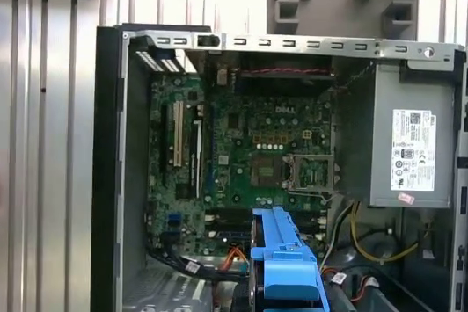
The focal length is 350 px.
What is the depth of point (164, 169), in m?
0.47
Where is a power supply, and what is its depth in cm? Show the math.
Pixel: (401, 92)
Opposite edges: (391, 206), (402, 64)
Span in the image = sqrt((402 - 391)**2 + (206 - 64)**2) = 142 px
Physical span ~ 13.6 cm
Depth = focal length * physical span / span in the image = 350 * 13.6 / 142 = 33.5 cm
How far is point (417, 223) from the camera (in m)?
0.45
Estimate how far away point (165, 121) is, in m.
0.46
